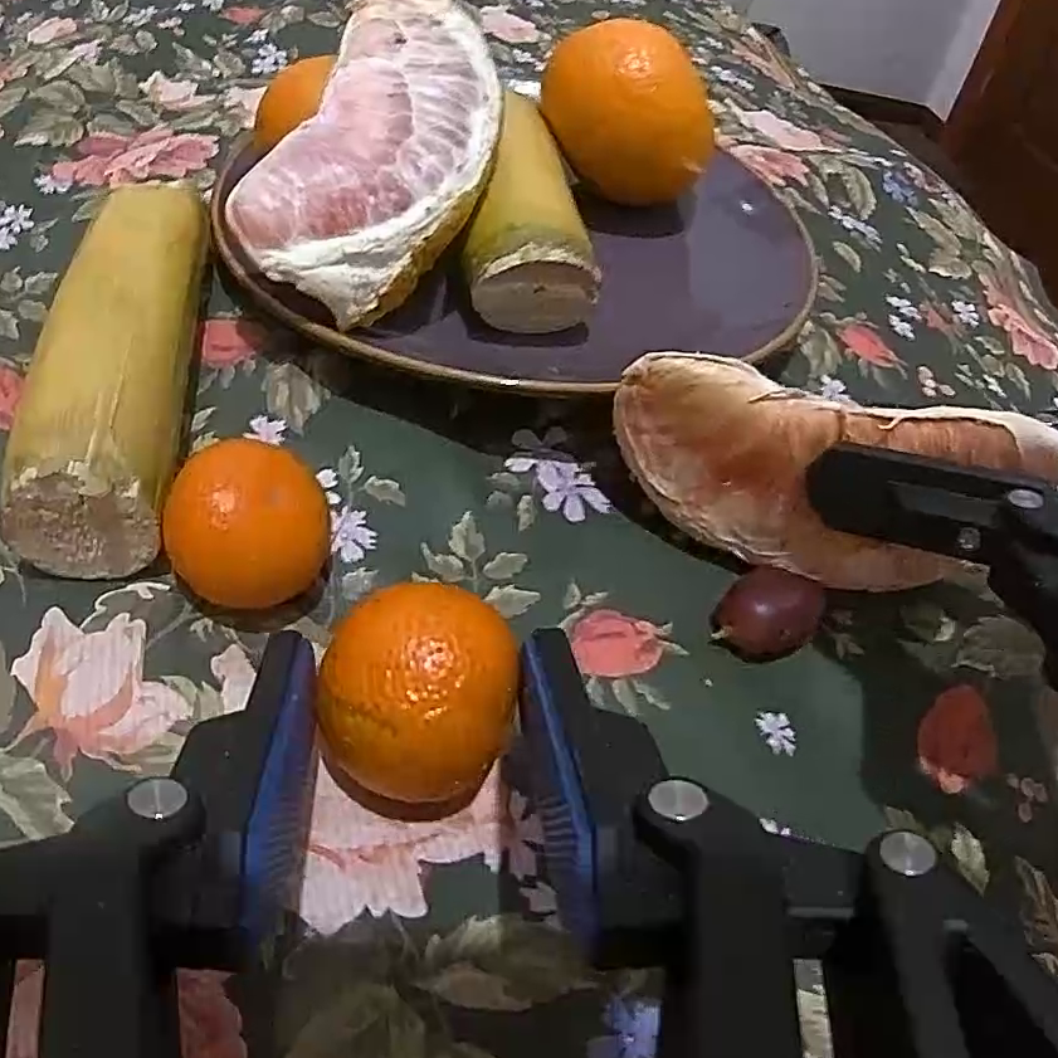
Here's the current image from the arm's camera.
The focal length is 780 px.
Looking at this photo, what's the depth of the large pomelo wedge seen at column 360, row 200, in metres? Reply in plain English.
From where the picture was taken, the large pomelo wedge seen at column 360, row 200 is about 0.179 metres away.
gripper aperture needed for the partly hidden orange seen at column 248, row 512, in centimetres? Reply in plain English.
The partly hidden orange seen at column 248, row 512 has a width of 3.2 centimetres.
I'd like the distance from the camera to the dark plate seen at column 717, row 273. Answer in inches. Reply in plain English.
Measured from the camera, the dark plate seen at column 717, row 273 is 9.1 inches away.
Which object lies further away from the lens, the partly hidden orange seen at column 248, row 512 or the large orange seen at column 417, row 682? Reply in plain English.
Of the pair the partly hidden orange seen at column 248, row 512 and the large orange seen at column 417, row 682, the one farther out is the partly hidden orange.
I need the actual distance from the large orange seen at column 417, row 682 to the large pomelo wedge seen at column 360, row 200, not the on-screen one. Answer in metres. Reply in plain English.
Measured point to point, the large orange seen at column 417, row 682 and the large pomelo wedge seen at column 360, row 200 are 0.118 metres apart.
